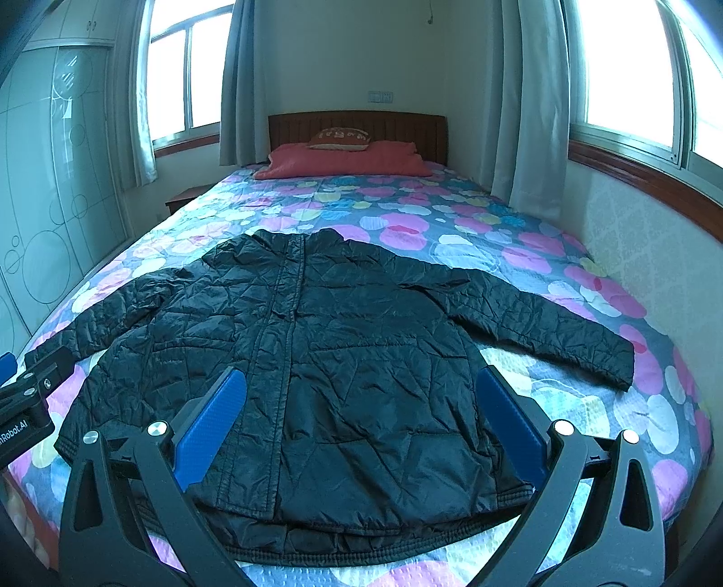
Give a pixel on the bedspread, and its distance along the optical axis in m. x=452, y=235, 0.70 m
how far away is the spot at pixel x=288, y=72 from the camera in this shot
In m, please. Roughly is fine. Digits only. 1.44
How much distance separates the camera from the wooden headboard, in m? Roughly is fine. Digits only. 1.65
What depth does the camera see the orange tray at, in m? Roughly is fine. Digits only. No orange tray visible.
zipper strip visible? Yes.
